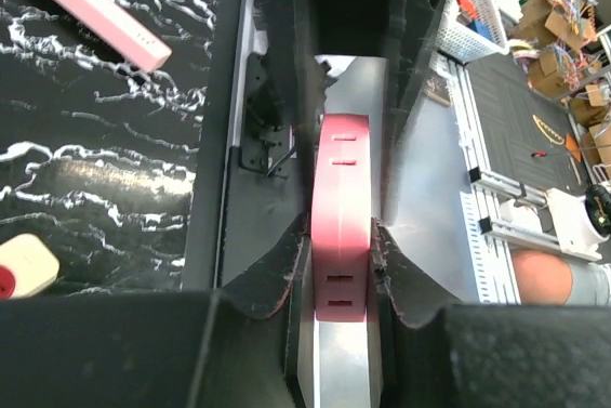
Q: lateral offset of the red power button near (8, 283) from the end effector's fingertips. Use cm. left 27.5
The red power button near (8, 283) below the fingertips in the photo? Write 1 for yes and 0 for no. 1
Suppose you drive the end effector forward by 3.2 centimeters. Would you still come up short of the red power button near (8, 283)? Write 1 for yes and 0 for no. 1
